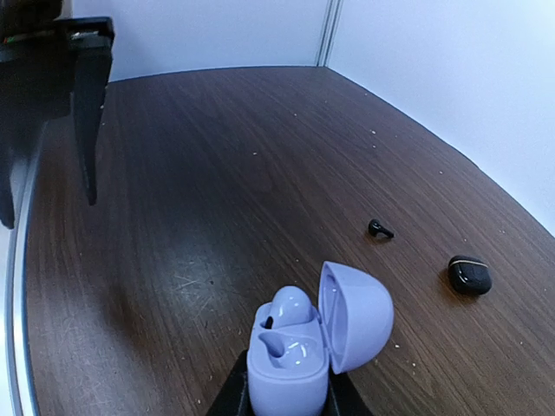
- nearer of pixel <335, 40> and pixel <205, 153>: Pixel <205, 153>
- pixel <276, 254> vs pixel <510, 181> closest: Pixel <276, 254>
- camera range to pixel <90, 263>: 21.8 centimeters
- estimated depth of pixel <347, 98>: 60.4 centimeters
- point-to-point distance pixel <347, 98>–pixel <90, 263>: 57.3 centimeters
- pixel <193, 204> range from camera: 29.4 centimeters
